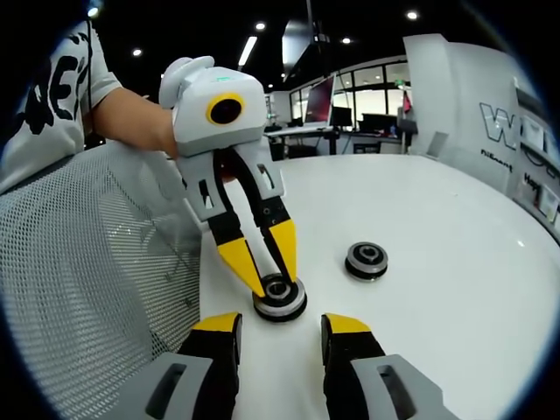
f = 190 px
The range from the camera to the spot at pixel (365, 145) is 182.4 centimetres.
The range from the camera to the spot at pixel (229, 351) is 6.4 centimetres.
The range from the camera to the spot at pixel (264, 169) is 15.3 centimetres.
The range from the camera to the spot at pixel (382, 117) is 227.9 centimetres.
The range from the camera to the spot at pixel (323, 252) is 20.0 centimetres.
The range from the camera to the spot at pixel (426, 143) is 156.6 centimetres.
